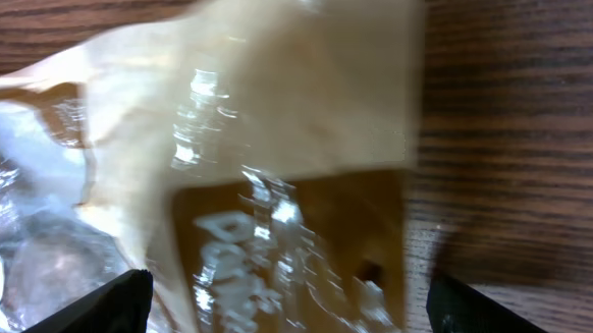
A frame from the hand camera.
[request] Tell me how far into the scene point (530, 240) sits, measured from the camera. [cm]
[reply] 8.6 centimetres
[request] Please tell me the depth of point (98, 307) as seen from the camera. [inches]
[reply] 2.8 inches
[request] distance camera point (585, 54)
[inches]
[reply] 2.7 inches
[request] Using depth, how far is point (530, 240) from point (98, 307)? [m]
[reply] 0.106 metres
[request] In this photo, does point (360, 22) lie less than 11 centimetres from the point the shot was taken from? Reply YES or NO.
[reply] YES
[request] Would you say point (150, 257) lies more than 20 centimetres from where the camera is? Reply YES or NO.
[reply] NO
